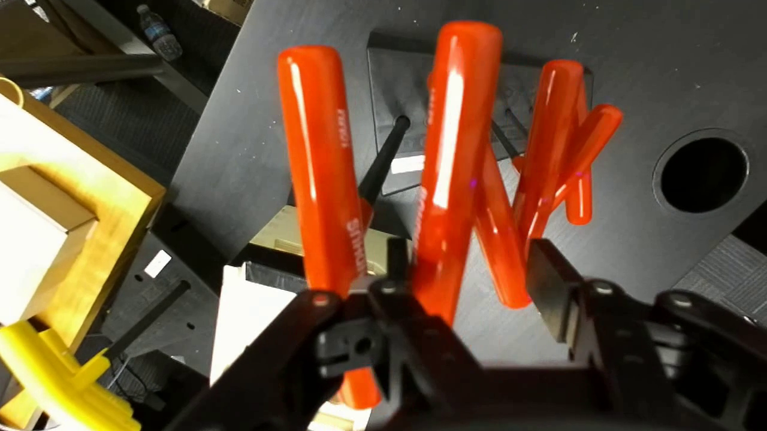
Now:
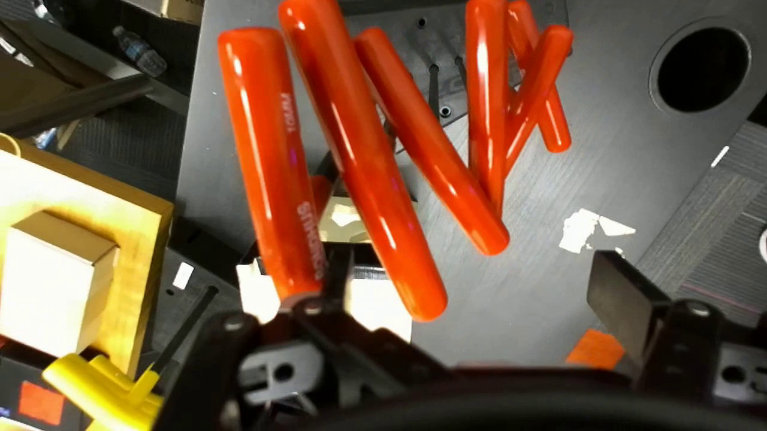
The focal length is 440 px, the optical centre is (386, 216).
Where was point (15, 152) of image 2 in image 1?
[18, 101]
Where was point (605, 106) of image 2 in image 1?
[609, 188]
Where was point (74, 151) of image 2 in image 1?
[63, 113]
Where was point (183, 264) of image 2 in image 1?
[161, 252]
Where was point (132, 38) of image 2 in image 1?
[154, 19]
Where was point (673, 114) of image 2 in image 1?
[669, 210]
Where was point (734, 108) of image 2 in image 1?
[725, 217]
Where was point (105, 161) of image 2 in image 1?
[93, 131]
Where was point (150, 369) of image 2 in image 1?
[101, 354]
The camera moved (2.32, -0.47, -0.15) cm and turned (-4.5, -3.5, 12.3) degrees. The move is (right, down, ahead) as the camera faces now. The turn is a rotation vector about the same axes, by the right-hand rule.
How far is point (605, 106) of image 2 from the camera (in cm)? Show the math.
In image 1: (609, 188)
Lens distortion: small
Corrected for the turn = (609, 188) rotated by (4.5, 3.5, -12.3) degrees = (631, 100)
Parallax in x = 631 - 605 = 26 px
Pixels from centre = 631 - 386 = 245 px
Depth = (focal length * move right - pixels from centre * move ahead) / parallax = (440 * 2.32 - 245 * (-0.15)) / 26 = (1020.8 - (-36.75)) / 26 = 1057.55 / 26 = 40.7 cm
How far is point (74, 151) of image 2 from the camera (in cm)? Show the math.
In image 1: (63, 113)
Lens distortion: small
Corrected for the turn = (63, 113) rotated by (4.5, 3.5, -12.3) degrees = (81, 148)
Parallax in x = 81 - 74 = 7 px, too small to triangulate
Depth ~ 132.5 cm
